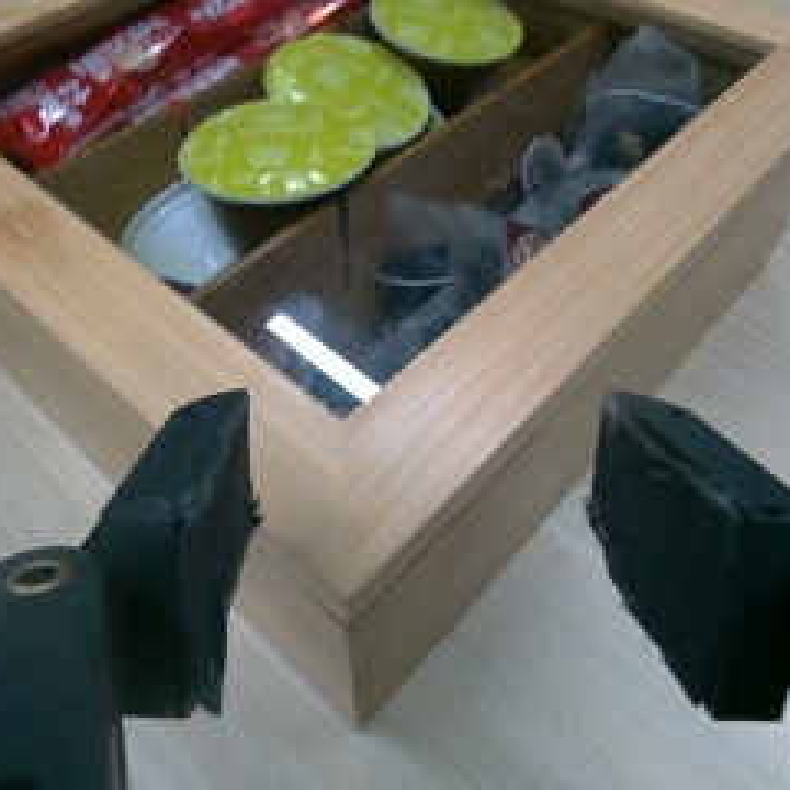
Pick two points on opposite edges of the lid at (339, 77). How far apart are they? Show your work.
Physical span: about 5.2 cm
Opposite edges: (282, 50), (427, 120)
Span in pixels = sqrt((427 - 282)^2 + (120 - 50)^2) = 161 px
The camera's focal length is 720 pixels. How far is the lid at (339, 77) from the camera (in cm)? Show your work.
Distance from the camera = focal length * physical span / span in pixels = 720 * 5.2 / 161 = 23.3 cm
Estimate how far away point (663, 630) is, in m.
0.080
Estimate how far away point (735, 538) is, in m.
0.067
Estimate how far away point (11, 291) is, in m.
0.150
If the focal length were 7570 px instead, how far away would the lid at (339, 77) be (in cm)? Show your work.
Distance from the camera = focal length * physical span / span in pixels = 7570 * 5.2 / 161 = 244.5 cm
